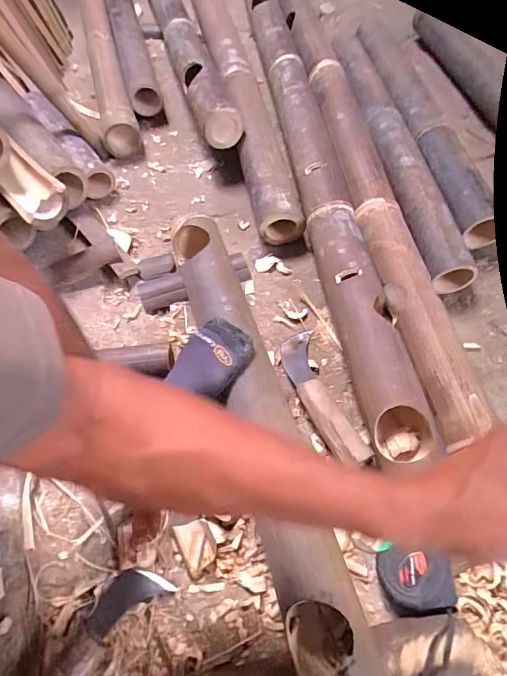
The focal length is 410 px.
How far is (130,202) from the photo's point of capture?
823mm

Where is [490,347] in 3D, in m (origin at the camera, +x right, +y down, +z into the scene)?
(0.346, 0.014, 0.608)

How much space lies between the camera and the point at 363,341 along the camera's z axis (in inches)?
22.03

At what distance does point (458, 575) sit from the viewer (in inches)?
18.55

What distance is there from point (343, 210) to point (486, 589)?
52.4 cm

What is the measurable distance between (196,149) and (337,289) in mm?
466

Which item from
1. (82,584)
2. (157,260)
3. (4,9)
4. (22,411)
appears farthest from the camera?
(4,9)

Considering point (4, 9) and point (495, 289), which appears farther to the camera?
point (4, 9)

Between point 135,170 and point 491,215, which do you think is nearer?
point 491,215

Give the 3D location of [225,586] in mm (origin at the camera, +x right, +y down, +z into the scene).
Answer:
(-33, 291, 485)

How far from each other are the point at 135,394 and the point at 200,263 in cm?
37.2

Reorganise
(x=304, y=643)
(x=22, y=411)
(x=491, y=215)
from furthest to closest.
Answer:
(x=491, y=215), (x=304, y=643), (x=22, y=411)

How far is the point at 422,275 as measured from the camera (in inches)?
23.36

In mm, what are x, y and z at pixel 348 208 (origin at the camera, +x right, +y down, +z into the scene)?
(148, -202, 647)

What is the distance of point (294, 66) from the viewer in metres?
0.775

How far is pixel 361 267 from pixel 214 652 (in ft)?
1.651

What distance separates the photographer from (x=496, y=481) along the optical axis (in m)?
0.227

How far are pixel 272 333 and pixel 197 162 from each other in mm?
429

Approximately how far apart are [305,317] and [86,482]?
43.3 centimetres

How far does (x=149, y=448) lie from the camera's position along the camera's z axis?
0.263m

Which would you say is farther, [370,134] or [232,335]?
[370,134]

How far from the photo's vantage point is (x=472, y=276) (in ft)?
2.032

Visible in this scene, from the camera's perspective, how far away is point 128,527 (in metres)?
0.533
